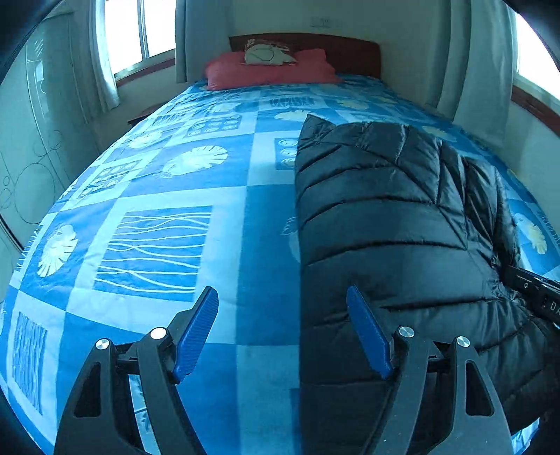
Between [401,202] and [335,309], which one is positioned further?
[401,202]

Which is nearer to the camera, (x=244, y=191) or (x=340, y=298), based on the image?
(x=340, y=298)

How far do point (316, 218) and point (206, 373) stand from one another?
16.1cm

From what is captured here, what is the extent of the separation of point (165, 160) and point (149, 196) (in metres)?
0.138

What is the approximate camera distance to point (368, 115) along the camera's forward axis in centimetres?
58.3

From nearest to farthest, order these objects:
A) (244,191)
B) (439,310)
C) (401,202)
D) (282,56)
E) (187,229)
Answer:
(439,310) → (401,202) → (187,229) → (244,191) → (282,56)

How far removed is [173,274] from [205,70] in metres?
1.605

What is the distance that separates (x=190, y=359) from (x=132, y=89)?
2.248 m

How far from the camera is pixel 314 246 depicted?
0.157m

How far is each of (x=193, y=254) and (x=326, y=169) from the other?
0.171 meters

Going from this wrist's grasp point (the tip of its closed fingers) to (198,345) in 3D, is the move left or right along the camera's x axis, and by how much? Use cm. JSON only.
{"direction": "left", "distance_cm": 3.6}

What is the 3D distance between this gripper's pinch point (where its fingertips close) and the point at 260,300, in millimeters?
70

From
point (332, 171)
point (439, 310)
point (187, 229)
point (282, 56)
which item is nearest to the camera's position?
point (439, 310)

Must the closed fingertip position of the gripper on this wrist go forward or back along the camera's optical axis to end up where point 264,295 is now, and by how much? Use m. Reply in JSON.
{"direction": "forward", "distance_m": 0.065}

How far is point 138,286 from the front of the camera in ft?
0.644

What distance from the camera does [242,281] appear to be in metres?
0.206

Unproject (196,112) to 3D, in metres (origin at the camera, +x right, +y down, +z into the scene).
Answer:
(-0.330, -0.468, 0.675)

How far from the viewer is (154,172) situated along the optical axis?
1.189ft

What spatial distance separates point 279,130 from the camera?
18.55 inches

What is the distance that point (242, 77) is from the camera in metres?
0.999

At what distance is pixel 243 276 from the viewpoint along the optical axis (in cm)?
21.0

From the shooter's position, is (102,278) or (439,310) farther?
(102,278)

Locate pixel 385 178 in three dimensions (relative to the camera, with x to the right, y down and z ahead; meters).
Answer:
(0.087, -0.048, 0.163)

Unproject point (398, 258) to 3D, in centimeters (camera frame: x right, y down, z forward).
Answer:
(7.3, 1.5, 12.2)

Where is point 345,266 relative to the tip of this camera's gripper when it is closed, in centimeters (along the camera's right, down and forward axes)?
(4.0, -1.4, 0.2)

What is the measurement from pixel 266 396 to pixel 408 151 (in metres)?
0.250

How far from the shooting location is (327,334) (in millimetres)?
114
